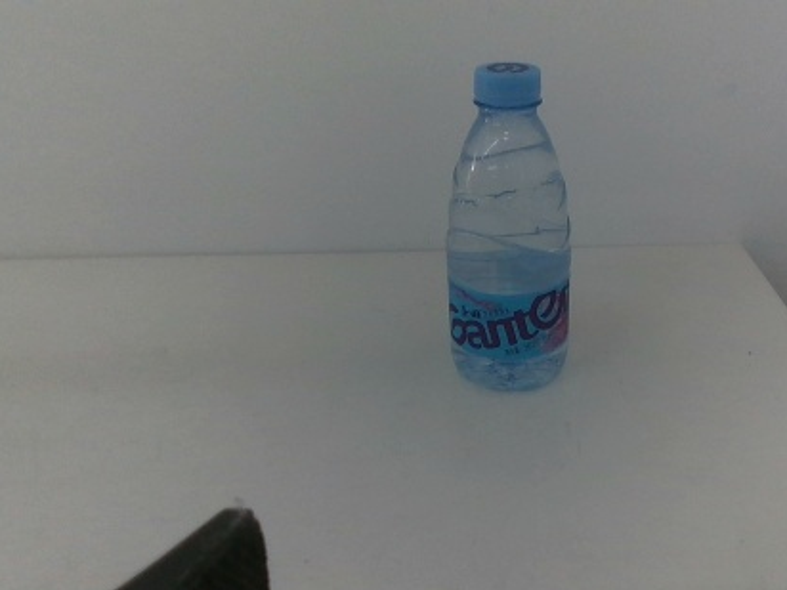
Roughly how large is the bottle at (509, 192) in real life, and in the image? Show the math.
Real span ≈ 16.4 cm
Edges: (509, 63), (509, 390)
Span in the image = 390 − 63 = 327 px
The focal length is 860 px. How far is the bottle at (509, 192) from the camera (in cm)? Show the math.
Depth = focal length × real span ÷ span in the image = 860 × 16.4 ÷ 327 = 43.1 cm
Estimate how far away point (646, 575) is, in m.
0.346
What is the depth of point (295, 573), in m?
0.349
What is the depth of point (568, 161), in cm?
60.3
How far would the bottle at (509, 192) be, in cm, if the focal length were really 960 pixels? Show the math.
Depth = focal length × real span ÷ span in the image = 960 × 16.4 ÷ 327 = 48.1 cm
